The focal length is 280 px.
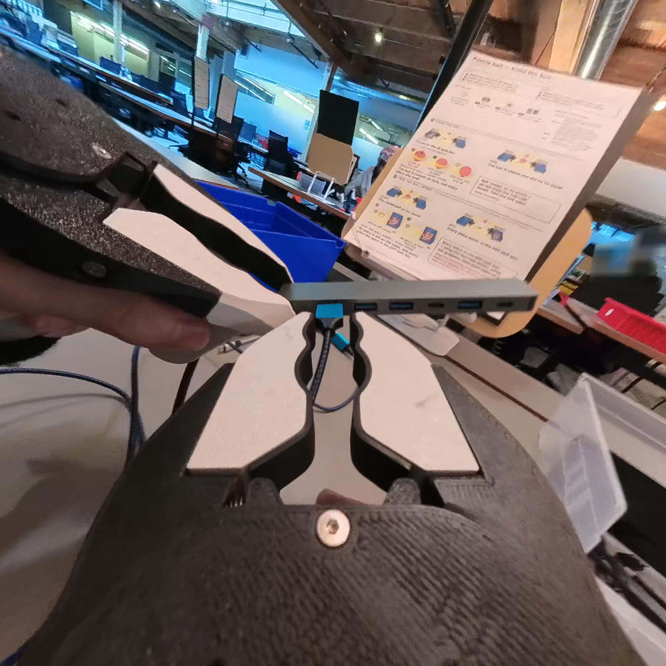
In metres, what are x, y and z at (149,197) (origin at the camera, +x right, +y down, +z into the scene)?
(-0.082, -0.061, 0.126)

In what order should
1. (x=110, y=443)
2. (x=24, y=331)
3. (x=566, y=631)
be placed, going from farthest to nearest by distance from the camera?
(x=110, y=443) > (x=24, y=331) > (x=566, y=631)

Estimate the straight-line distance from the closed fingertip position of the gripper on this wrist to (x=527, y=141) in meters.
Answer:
0.538

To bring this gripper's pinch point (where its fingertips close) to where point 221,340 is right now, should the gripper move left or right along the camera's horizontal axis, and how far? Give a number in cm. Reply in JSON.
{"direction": "left", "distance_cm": 5.4}

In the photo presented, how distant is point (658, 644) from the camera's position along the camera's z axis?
6.26 inches

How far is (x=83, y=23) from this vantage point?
4.392 metres

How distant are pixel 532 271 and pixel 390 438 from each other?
0.464 m

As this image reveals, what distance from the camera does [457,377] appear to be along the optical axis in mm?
462

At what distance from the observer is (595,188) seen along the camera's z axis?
41.4 centimetres

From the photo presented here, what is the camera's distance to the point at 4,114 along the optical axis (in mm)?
79

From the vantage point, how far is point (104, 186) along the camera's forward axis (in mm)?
97

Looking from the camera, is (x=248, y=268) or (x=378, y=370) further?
(x=248, y=268)

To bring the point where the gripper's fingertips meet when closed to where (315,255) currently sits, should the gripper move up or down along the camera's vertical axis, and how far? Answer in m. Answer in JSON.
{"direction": "up", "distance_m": 0.122}

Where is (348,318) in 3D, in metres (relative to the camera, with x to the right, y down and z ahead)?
(0.026, -0.025, 0.477)

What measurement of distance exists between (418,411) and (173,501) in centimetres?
6.1

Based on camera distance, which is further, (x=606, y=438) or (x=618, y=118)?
(x=618, y=118)

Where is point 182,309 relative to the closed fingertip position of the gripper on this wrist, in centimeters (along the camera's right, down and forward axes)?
(-5.8, -0.1, -3.7)

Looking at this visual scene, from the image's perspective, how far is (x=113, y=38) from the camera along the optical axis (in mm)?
4636

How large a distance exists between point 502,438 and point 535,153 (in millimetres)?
566

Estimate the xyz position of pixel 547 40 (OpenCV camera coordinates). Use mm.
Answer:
(2344, -3197, 3053)

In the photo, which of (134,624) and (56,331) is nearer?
(134,624)

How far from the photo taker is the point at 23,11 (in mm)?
3934

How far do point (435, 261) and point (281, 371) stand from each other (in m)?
0.426

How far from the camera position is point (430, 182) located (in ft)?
1.579

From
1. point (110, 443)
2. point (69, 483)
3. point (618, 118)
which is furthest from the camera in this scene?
point (618, 118)

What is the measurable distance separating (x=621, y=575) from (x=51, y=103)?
1.473 ft

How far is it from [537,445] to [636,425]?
0.381ft
